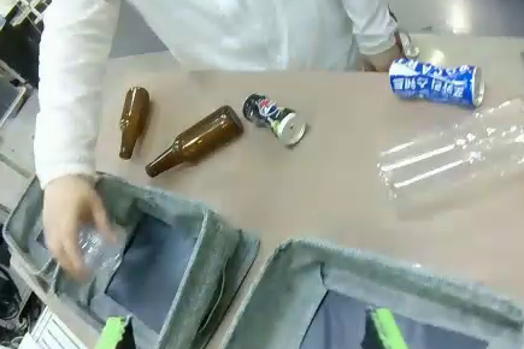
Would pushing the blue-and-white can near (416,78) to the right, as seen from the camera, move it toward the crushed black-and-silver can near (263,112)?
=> no
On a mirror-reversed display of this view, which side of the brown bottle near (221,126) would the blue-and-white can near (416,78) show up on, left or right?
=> left
